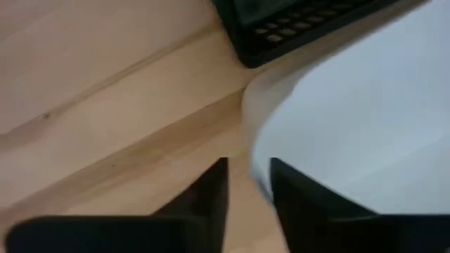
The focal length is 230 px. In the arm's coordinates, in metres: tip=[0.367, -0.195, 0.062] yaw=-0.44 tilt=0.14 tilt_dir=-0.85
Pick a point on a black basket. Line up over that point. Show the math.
Black basket: pixel (271, 25)
Where the gripper would land: (228, 116)
Error right in the image ≈ 0.024 m
Error up in the image ≈ 0.063 m
Image right, in the arm's axes = (cos(yaw), sin(yaw)) = (cos(-0.44), sin(-0.44)) = (0.905, -0.426)
Image up, in the arm's axes = (-sin(yaw), cos(yaw)) = (0.426, 0.905)
Move = error right × image right + error up × image up = 0.024 × (0.905, -0.426) + 0.063 × (0.426, 0.905) = (0.049, 0.047) m
Target = tip + move = (0.367, -0.195) + (0.049, 0.047) = (0.416, -0.148) m
Length of the move = √(0.049² + 0.047²) = 0.068 m
Lined up already (within 0.02 m)? 0.068 ≥ 0.02, so no
